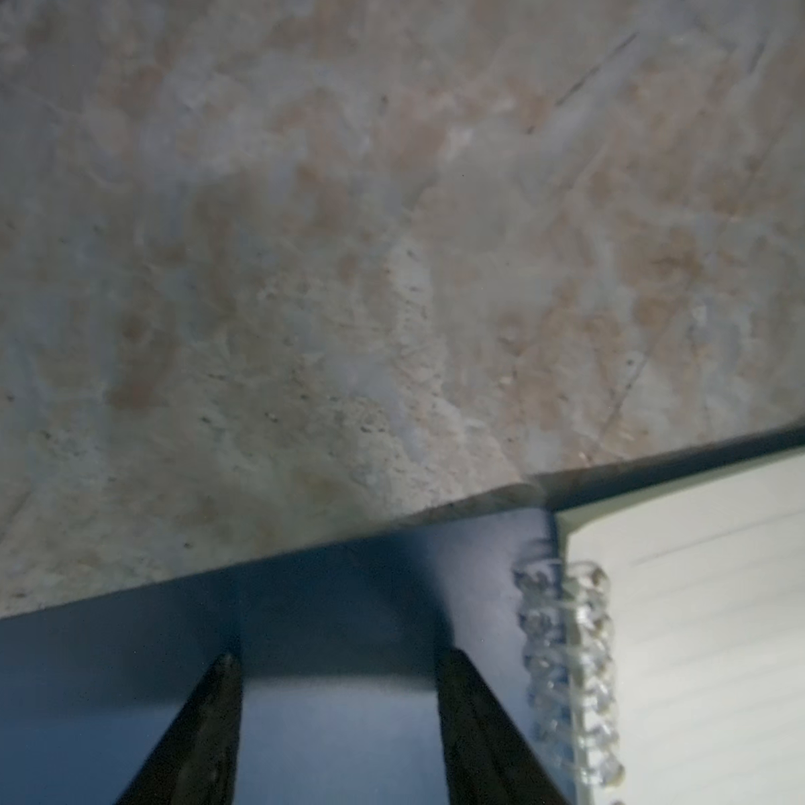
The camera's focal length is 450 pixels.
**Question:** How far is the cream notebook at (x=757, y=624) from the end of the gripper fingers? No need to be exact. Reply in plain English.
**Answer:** The cream notebook at (x=757, y=624) is 9 centimetres away.

